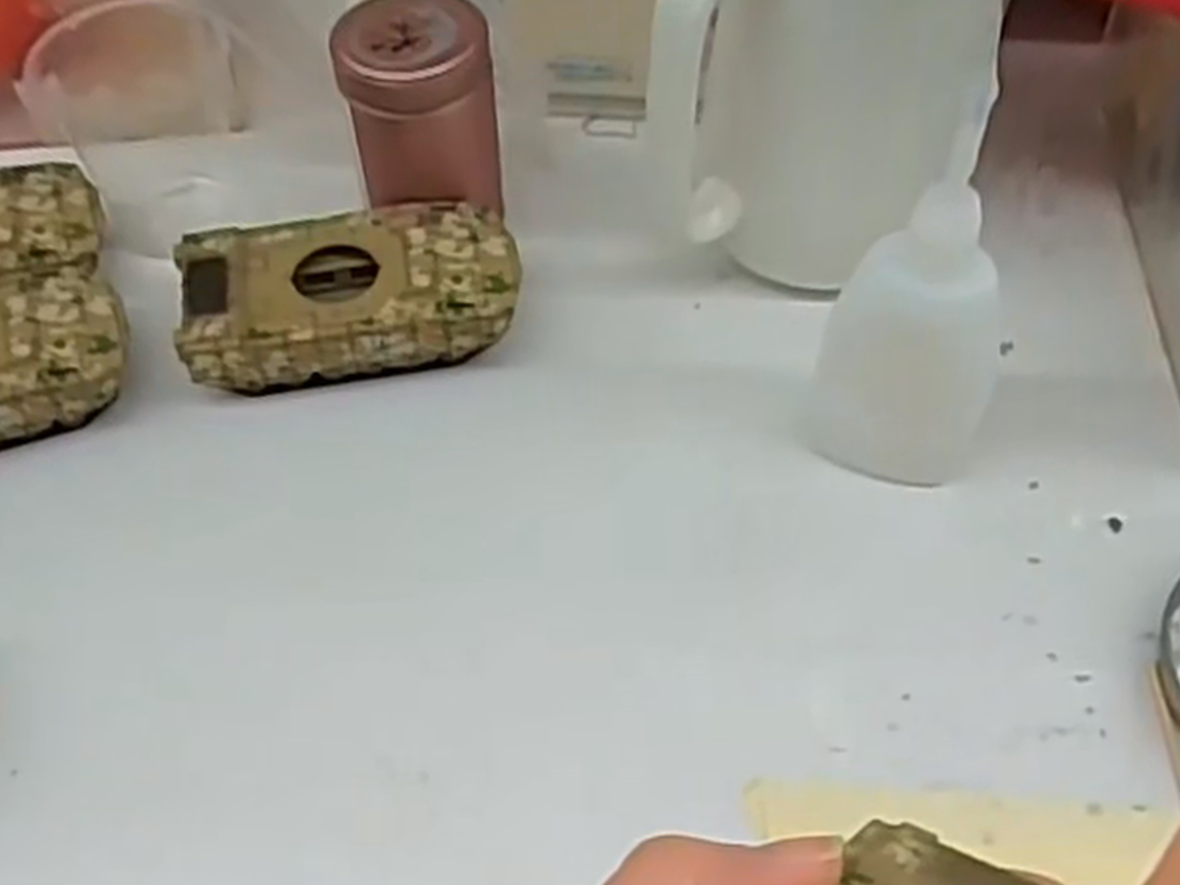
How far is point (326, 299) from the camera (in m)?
0.360
